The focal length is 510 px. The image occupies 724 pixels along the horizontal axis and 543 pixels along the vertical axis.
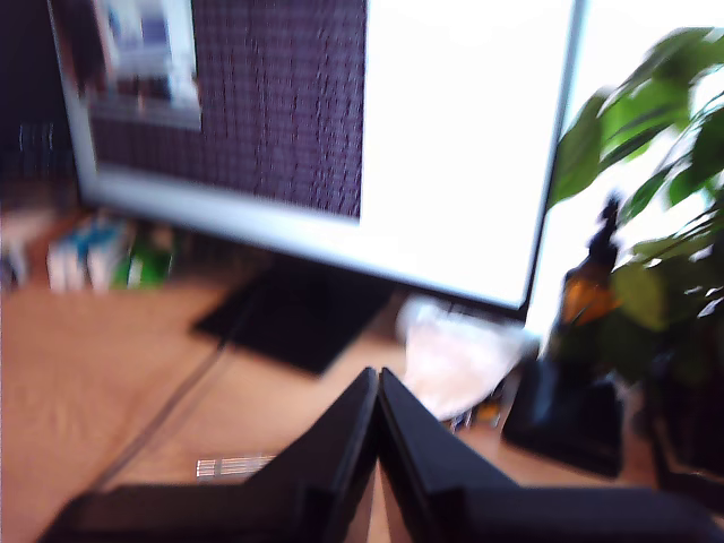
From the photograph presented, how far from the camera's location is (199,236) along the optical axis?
570mm

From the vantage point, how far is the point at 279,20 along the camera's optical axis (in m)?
0.436

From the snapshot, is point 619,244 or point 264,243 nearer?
point 619,244

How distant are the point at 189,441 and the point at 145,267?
1.066ft

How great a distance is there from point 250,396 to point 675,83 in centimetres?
44.5

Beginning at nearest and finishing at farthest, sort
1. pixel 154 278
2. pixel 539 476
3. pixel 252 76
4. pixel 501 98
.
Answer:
pixel 501 98 → pixel 539 476 → pixel 252 76 → pixel 154 278

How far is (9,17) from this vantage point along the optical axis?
607 mm

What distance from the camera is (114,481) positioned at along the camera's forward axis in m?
0.426

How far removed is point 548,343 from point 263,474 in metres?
0.500

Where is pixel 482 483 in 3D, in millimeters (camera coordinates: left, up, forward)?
(-17, -32, 78)

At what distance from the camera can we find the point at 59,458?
44.6cm

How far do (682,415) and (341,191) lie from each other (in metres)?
0.350

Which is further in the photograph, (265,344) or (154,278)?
(154,278)

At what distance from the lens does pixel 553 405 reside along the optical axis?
46.5 cm

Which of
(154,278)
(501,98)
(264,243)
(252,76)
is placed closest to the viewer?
(501,98)

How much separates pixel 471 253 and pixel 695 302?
160 mm

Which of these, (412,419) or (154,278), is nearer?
(412,419)

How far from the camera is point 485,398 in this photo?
1.609ft

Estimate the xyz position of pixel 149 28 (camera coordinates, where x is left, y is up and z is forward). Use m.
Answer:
(0.212, 0.236, 0.502)

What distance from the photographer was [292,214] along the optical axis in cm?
50.0

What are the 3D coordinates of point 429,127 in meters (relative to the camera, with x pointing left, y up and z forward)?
(-0.048, 0.114, 0.408)

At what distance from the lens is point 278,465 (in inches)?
3.29

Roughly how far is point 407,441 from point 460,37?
352 millimetres
